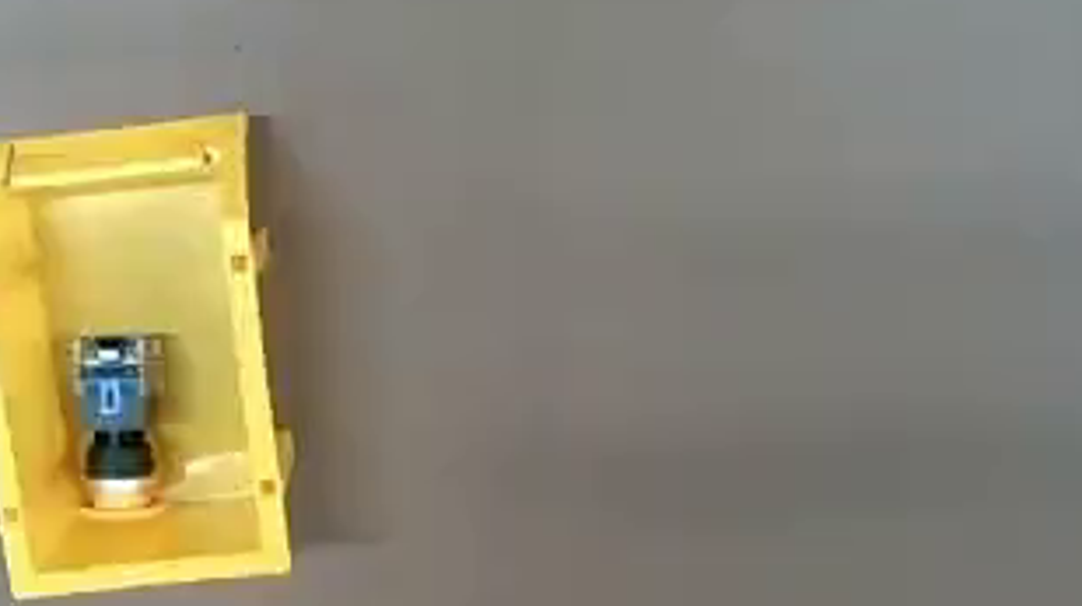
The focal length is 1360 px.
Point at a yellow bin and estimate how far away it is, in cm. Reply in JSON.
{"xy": [22, 520], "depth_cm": 52.7}
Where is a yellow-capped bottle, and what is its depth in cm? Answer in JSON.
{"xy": [113, 422], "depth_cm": 56.1}
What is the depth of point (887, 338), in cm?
59.2
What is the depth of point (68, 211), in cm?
57.3
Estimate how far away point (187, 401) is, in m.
0.593
